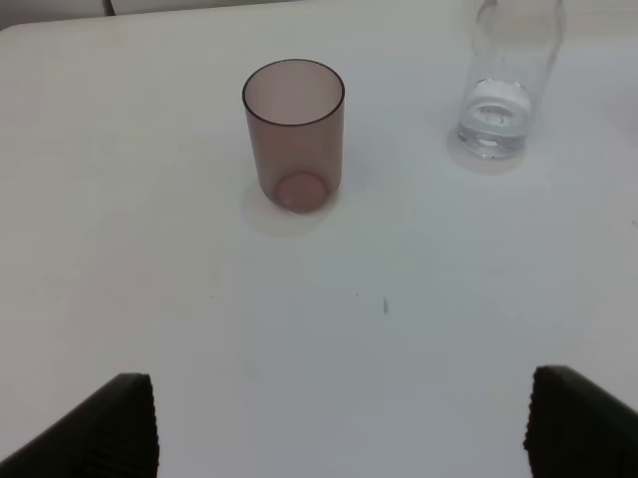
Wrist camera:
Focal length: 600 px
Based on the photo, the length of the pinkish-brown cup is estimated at 112 mm.
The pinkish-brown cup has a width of 67 mm.
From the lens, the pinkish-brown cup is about 407 mm away.
